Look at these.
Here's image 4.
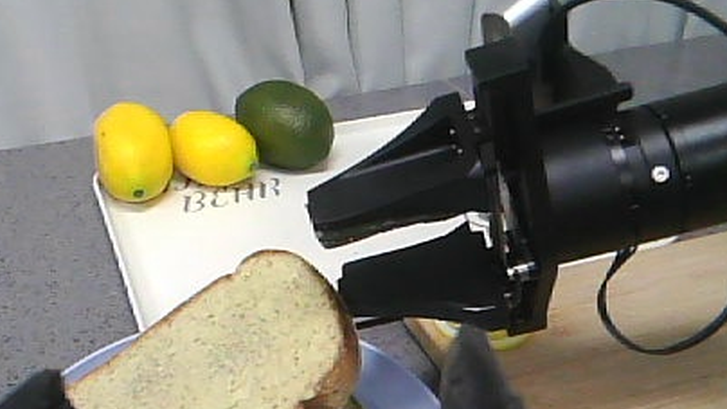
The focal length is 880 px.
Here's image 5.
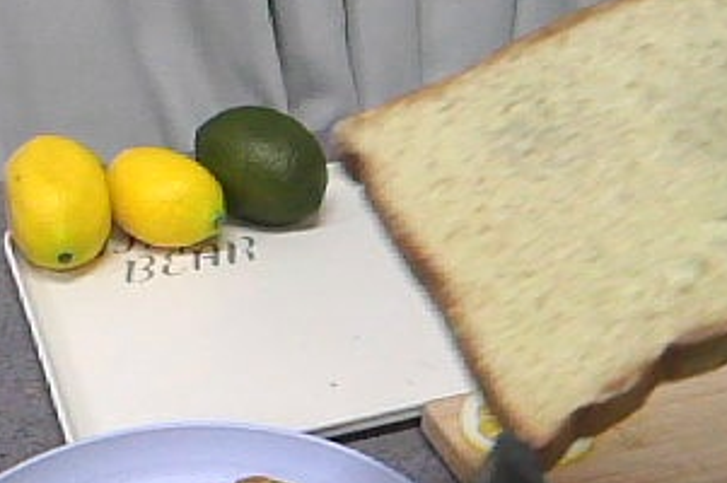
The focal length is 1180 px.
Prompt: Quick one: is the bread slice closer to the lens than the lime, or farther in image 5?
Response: closer

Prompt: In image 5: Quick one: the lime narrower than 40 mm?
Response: no

